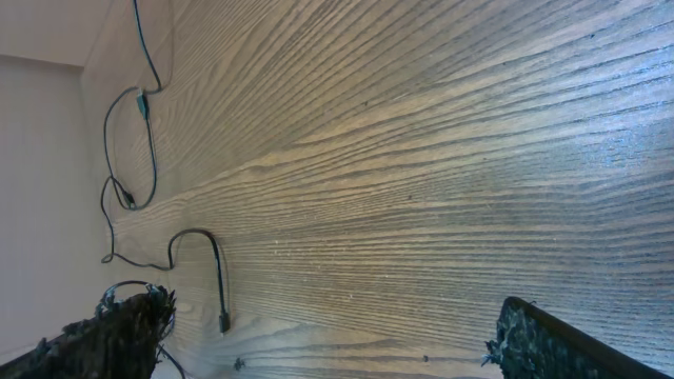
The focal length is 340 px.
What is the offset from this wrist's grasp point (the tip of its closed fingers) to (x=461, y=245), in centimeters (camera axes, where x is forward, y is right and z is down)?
(10.9, 7.6, 0.0)

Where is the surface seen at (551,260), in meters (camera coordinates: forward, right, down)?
(0.172, 0.110, 0.037)

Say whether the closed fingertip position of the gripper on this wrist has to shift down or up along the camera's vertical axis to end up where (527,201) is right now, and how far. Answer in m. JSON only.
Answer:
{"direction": "up", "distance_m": 0.028}

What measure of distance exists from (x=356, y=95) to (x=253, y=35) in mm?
145

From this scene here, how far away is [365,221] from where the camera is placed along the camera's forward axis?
25.4 centimetres

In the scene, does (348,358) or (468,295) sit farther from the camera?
(348,358)

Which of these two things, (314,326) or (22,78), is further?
(22,78)

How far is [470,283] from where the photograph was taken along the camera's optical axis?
203 mm

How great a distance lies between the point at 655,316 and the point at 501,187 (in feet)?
0.271

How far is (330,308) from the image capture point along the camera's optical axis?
0.292 m

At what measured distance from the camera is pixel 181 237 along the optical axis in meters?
0.501

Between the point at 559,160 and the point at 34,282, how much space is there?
3.141 feet

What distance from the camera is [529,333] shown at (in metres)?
0.082

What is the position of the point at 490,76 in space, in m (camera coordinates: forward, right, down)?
(0.182, 0.084, -0.060)

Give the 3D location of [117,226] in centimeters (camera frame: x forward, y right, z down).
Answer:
(74.8, -47.7, 8.7)

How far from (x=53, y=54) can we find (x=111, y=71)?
0.681ft

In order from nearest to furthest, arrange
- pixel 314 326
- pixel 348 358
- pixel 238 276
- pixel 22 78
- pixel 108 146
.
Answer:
pixel 348 358 → pixel 314 326 → pixel 238 276 → pixel 108 146 → pixel 22 78

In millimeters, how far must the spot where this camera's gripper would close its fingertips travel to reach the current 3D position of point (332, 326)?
215

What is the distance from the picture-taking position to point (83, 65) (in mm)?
804

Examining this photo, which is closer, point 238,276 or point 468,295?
point 468,295

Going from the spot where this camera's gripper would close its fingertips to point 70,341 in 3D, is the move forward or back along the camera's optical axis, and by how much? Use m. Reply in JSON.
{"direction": "back", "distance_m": 0.031}

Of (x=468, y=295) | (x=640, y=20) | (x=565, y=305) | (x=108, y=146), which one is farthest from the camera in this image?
(x=108, y=146)

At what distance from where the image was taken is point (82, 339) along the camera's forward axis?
65 millimetres

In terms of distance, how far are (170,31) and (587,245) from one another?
50.8cm

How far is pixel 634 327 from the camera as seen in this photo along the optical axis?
0.152 meters

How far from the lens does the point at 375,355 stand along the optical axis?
26.2 cm

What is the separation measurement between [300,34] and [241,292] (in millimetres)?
283
